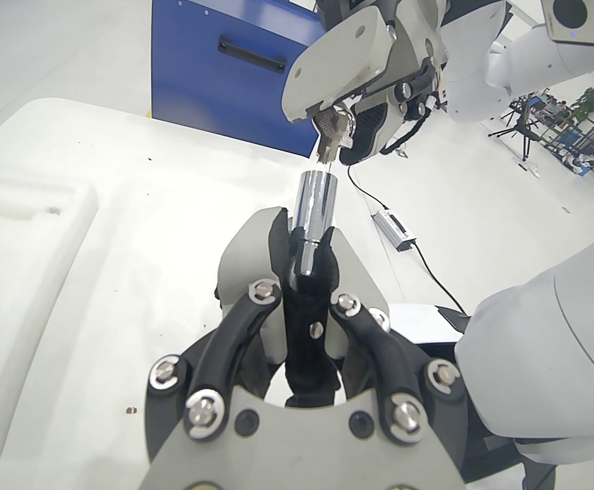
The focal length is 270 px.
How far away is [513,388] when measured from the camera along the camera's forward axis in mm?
326

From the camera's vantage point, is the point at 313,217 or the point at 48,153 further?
the point at 48,153

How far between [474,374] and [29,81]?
7.515 feet

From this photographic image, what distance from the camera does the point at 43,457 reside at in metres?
0.211

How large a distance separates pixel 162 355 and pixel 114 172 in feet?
1.031

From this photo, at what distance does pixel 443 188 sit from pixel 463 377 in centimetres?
229.7

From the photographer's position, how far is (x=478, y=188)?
8.646 feet

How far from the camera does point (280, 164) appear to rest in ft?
1.982

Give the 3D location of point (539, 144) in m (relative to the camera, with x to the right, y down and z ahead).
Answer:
(4.733, -1.951, 4.802)

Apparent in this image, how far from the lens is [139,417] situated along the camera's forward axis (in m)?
0.254

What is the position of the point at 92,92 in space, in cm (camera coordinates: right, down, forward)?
(-118.6, -87.9, 148.9)

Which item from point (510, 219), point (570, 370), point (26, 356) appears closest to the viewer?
point (26, 356)

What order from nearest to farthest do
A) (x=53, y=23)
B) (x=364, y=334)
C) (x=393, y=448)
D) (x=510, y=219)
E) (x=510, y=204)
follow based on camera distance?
(x=393, y=448)
(x=364, y=334)
(x=53, y=23)
(x=510, y=219)
(x=510, y=204)

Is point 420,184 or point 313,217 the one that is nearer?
point 313,217

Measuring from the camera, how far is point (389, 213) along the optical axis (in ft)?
5.362

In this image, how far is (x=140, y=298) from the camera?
324mm

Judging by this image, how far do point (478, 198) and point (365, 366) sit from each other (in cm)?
299.0

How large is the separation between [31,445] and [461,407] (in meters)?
0.330

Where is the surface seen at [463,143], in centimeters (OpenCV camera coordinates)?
(225.6, -136.5, 346.2)

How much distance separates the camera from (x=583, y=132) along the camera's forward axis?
458.6cm

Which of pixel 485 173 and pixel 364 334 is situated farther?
pixel 485 173

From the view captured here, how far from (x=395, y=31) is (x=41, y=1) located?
3.581 metres

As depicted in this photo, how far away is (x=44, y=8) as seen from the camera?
1960 millimetres
